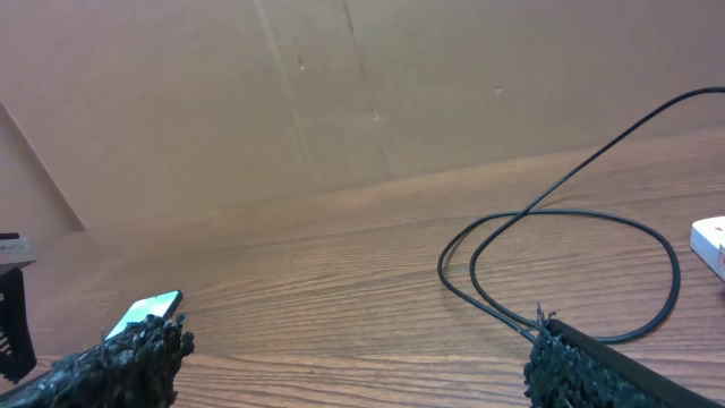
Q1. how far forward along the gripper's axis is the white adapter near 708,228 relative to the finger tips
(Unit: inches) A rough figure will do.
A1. 8in

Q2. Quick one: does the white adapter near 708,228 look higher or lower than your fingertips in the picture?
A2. higher

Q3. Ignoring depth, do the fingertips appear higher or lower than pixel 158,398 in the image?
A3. higher

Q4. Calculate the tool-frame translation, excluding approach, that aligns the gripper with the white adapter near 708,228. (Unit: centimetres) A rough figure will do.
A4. right by 28cm, down by 7cm

